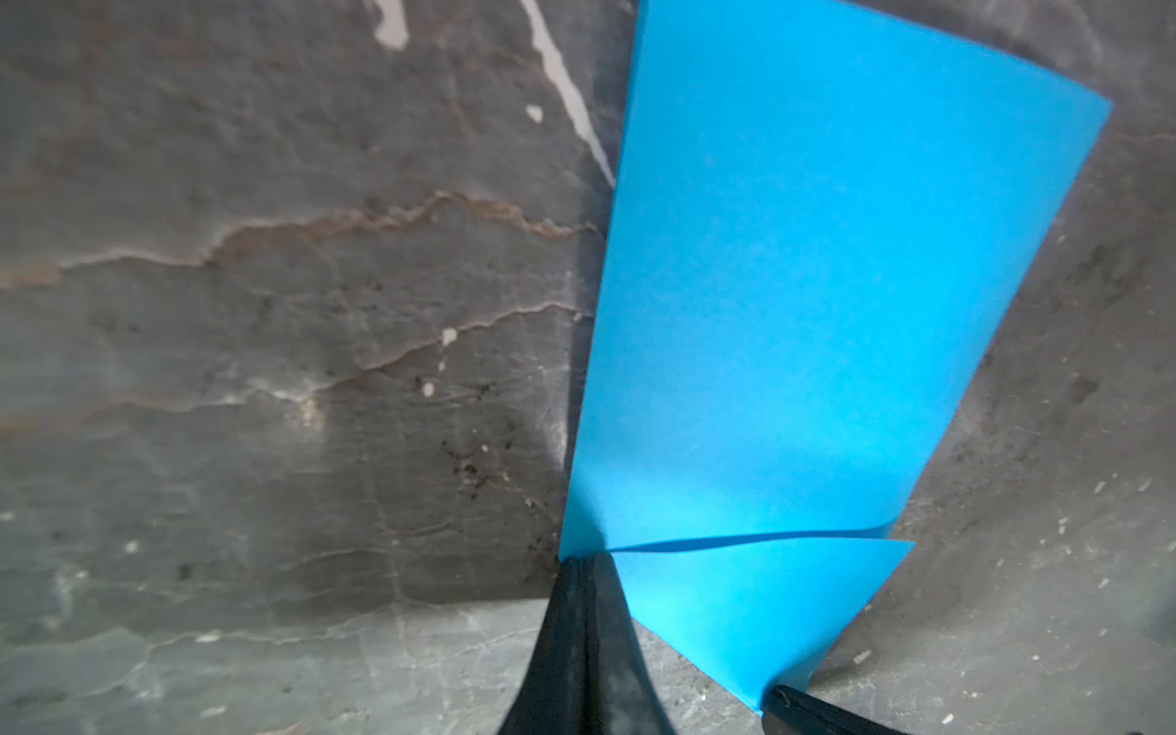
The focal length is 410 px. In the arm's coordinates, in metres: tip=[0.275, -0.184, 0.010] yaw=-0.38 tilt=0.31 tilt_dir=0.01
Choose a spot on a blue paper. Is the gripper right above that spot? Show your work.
Blue paper: pixel (851, 162)
Where the gripper would land: (579, 575)
Error right in the picture ~ 0.052 m
Error up in the picture ~ 0.083 m
Picture right, in the arm's axes = (cos(yaw), sin(yaw)) = (cos(-0.38), sin(-0.38)) = (0.929, -0.371)
Picture up, in the arm's axes = (-sin(yaw), cos(yaw)) = (0.371, 0.929)
Move = error right * picture right + error up * picture up = 0.052 * (0.929, -0.371) + 0.083 * (0.371, 0.929) = (0.079, 0.058) m
New position = tip + move = (0.275, -0.184) + (0.079, 0.058) = (0.354, -0.126) m
Distance to move = sqrt(0.079**2 + 0.058**2) = 0.098 m
Lined up (within 0.02 m)? 0.098 >= 0.02, so no
